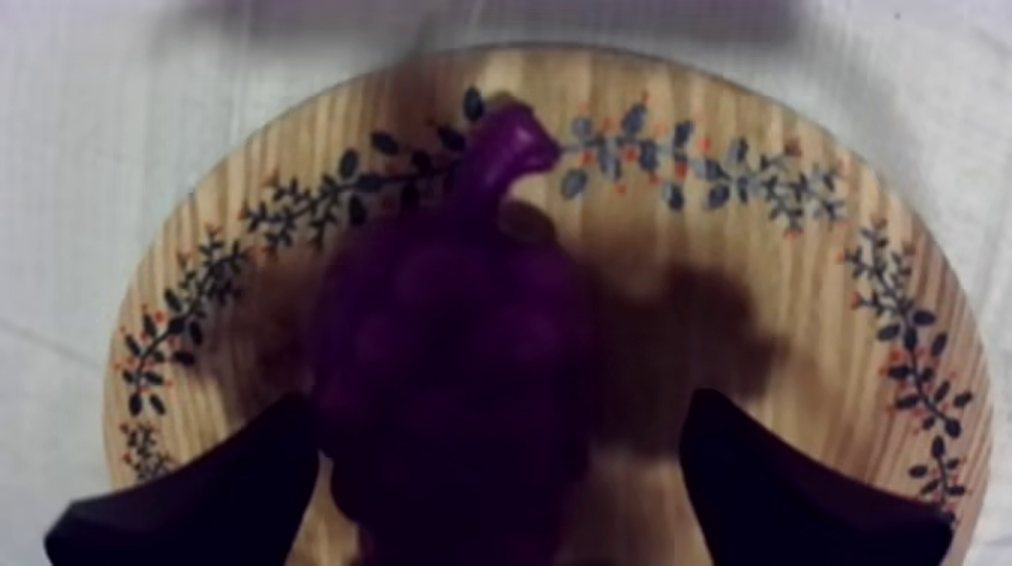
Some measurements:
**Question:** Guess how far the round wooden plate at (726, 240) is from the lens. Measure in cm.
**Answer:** 13 centimeters

